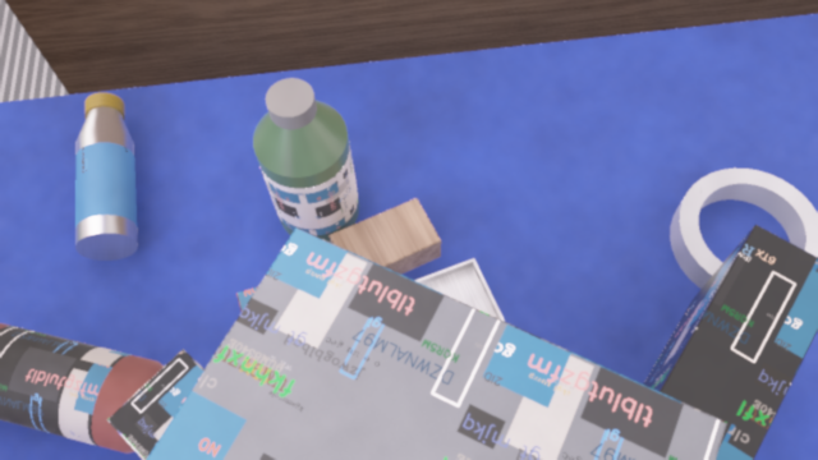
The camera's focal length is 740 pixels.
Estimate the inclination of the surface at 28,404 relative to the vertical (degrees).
50
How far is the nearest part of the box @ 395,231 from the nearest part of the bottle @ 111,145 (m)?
0.143
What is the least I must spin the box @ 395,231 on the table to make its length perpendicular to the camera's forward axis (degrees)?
26
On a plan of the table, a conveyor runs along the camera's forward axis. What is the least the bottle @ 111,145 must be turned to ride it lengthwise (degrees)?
9
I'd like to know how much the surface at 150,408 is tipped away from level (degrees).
0
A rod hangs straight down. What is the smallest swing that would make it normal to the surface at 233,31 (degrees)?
90
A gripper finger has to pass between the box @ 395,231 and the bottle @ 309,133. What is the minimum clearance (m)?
0.008
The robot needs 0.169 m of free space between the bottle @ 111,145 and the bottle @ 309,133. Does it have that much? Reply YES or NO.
NO
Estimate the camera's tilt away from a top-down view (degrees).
28
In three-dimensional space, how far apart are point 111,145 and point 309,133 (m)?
0.190
